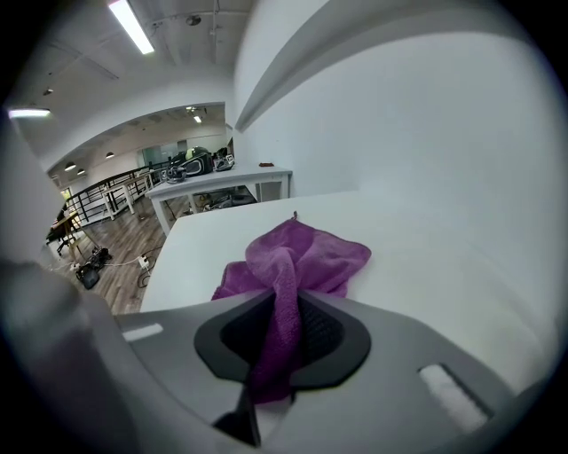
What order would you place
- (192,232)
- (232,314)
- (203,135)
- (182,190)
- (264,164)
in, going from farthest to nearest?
(203,135) → (264,164) → (182,190) → (192,232) → (232,314)

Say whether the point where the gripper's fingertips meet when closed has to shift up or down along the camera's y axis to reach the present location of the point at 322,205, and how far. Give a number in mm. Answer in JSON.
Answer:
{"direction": "up", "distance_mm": 97}

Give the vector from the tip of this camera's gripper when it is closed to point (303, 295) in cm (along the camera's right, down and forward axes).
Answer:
(2.0, 0.2, -1.3)

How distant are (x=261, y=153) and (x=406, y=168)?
56.86 inches

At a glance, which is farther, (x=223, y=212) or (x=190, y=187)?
(x=190, y=187)

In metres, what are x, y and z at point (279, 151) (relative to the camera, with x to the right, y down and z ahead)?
(-0.060, -0.595, 1.019)

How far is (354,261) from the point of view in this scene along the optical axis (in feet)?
0.48

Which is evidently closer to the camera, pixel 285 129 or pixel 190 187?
pixel 190 187

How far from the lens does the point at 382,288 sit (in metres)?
0.12

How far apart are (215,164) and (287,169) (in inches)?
28.10

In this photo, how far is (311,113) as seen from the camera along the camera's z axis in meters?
0.58

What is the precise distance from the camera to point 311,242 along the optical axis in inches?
6.77

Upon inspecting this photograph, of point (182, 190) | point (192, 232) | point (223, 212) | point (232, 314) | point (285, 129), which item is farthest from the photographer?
point (285, 129)

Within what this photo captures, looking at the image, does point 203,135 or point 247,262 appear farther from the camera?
point 203,135

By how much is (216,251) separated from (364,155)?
1.714 ft

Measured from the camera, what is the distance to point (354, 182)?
0.47m

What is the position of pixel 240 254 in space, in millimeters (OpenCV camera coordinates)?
(-61, 42, 169)

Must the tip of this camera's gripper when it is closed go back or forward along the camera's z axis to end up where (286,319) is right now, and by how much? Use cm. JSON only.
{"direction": "back", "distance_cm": 2.0}

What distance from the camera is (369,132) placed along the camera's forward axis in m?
0.36

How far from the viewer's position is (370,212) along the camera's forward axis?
0.942ft

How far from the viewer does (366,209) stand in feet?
0.98

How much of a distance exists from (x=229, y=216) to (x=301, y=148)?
689mm

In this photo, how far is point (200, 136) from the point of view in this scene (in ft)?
11.14

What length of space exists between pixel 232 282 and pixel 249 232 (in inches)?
3.80

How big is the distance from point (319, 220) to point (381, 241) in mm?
116

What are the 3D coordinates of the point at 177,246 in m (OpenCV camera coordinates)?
(-0.173, 0.037, 0.176)

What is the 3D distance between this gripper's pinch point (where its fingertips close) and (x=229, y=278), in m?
0.06
